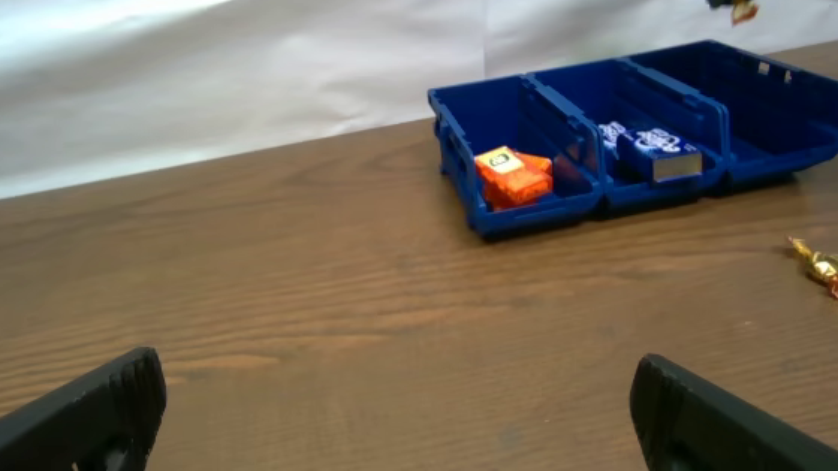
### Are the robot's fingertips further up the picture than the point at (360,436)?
yes

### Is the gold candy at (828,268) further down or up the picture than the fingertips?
up

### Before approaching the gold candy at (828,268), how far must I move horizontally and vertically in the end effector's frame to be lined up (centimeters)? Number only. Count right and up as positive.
27.3, -10.3

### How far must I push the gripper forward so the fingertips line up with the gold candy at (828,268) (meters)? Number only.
0.208

